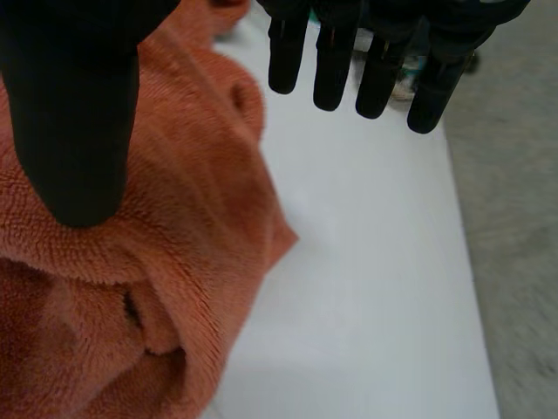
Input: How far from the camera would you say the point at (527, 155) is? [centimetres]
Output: About 58.4 cm from the camera.
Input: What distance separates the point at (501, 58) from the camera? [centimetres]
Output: Looks like 67.1 cm.
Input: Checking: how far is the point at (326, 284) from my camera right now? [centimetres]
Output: I'd say 31.7 cm.
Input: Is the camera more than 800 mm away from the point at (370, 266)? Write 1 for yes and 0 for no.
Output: 0
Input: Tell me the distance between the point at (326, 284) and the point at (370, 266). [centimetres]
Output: I get 8.3 cm.
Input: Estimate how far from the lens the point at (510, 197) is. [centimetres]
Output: About 58.6 cm from the camera.
